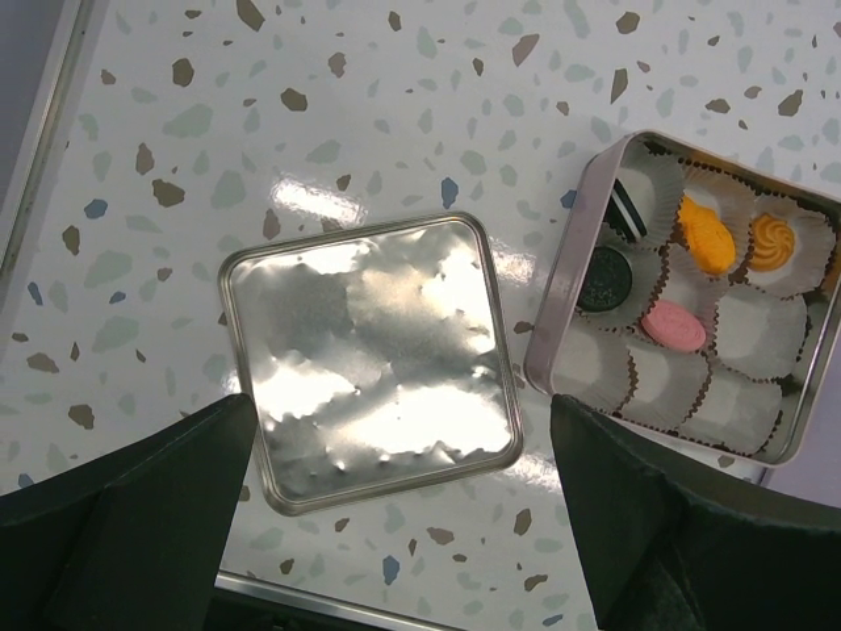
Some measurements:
If you stood behind the camera looking the way it points, which hand would be on the side of the pink cookie: left or right?
a) left b) right
=> b
Which way must the camera pan, left or right, for the pink cookie to arrive at the middle of the frame?
a) left b) right
=> b
